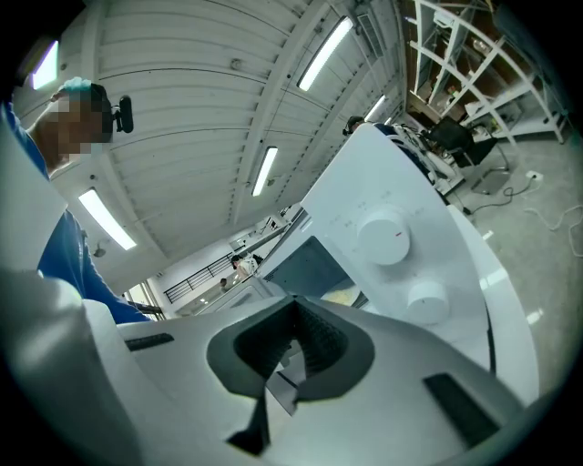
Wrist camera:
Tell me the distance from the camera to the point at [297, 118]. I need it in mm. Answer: 2188 mm
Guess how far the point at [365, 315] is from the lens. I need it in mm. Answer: 67 mm
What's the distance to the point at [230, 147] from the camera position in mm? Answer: 1851 mm
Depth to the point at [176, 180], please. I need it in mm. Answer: 1576 mm
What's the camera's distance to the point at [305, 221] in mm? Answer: 193 mm
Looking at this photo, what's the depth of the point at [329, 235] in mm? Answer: 127 mm
